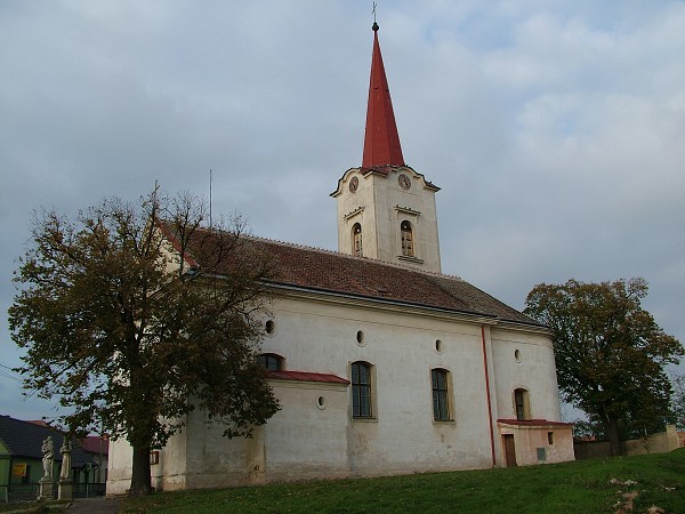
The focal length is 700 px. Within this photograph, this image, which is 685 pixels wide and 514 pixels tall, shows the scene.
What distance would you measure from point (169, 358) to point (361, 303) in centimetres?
1159

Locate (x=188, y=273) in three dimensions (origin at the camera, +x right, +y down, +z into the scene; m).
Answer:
(-5.23, 0.56, 23.75)

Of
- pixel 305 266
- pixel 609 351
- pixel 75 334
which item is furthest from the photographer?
pixel 609 351

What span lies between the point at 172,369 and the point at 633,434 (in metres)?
32.9

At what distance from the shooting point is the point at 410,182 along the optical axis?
4422cm

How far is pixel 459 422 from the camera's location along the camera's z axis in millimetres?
32500

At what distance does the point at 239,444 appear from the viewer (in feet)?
82.4

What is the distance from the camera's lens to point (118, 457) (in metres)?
28.7

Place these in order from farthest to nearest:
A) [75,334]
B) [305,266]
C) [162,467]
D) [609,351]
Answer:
1. [609,351]
2. [305,266]
3. [162,467]
4. [75,334]

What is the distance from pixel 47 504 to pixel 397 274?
20.4 metres

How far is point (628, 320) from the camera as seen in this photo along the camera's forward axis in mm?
40875

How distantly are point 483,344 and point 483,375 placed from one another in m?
1.57

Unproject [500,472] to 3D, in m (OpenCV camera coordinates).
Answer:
(5.05, 6.87, 22.25)

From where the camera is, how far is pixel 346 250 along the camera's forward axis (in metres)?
43.8

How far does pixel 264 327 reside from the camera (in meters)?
27.3

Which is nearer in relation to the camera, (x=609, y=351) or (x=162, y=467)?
(x=162, y=467)

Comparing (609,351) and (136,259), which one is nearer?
(136,259)

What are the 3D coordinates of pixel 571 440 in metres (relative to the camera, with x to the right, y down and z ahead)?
(11.54, 9.24, 35.16)

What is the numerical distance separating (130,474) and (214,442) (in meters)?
5.26

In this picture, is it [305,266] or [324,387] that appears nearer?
[324,387]

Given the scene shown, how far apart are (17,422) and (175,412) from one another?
3485 centimetres

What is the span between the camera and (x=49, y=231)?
22438 millimetres

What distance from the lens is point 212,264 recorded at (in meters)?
25.7
